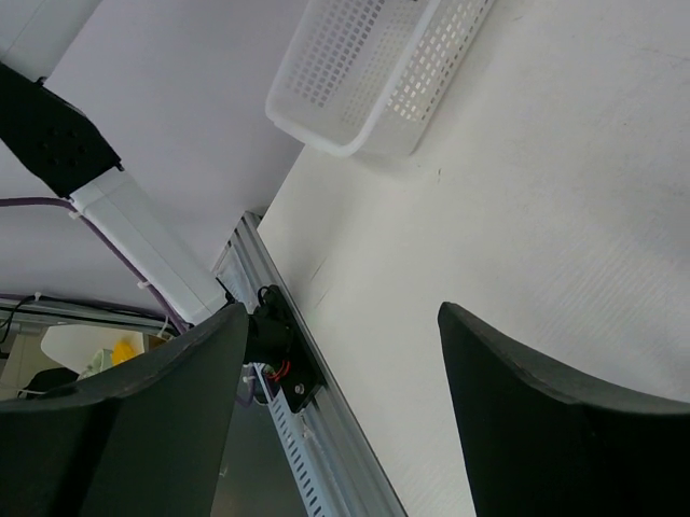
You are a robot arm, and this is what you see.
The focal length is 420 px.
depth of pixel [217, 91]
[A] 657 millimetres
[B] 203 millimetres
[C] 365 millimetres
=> [A]
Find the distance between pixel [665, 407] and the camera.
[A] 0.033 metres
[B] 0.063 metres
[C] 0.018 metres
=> [B]
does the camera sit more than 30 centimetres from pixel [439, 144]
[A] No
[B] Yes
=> [B]
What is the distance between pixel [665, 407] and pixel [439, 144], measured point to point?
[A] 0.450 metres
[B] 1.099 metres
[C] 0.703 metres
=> [A]
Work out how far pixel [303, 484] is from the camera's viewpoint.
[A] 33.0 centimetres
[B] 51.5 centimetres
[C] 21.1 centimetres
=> [B]
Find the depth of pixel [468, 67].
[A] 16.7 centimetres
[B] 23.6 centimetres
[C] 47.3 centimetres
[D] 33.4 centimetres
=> [C]
